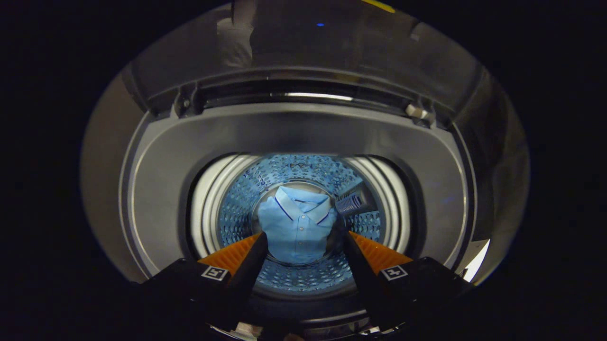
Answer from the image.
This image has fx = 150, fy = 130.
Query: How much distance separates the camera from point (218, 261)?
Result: 8.1 cm
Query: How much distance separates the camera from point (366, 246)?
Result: 11.5 cm
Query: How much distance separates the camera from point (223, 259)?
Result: 8.7 cm
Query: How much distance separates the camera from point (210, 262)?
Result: 7.6 cm
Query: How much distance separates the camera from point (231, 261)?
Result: 8.6 cm
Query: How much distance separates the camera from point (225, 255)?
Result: 9.5 cm
